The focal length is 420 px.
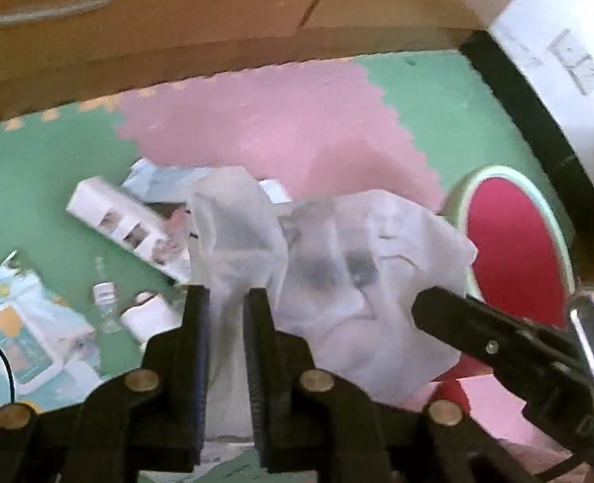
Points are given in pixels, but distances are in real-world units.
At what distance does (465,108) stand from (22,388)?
112.1 cm

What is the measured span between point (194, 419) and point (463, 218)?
383 mm

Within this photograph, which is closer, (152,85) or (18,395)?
(18,395)

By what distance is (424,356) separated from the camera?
16.9cm

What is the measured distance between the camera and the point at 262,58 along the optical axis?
0.700 metres

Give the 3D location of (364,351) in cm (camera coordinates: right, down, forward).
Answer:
(2.7, 4.3, 16.1)

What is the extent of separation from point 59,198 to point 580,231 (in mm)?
1344

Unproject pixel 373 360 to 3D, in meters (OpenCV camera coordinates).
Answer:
(0.032, 0.048, 0.163)

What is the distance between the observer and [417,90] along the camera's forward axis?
37.03 inches

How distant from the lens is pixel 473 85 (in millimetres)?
1116

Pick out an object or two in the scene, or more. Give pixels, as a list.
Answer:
- translucent white plastic bag (326, 257)

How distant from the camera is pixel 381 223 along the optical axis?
0.162 meters

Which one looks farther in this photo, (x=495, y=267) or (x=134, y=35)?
(x=495, y=267)

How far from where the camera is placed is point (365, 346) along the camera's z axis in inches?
6.33

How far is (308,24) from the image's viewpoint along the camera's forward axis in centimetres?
61.7

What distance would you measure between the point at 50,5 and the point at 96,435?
1.410 ft

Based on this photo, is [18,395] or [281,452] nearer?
[281,452]

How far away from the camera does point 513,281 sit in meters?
0.555
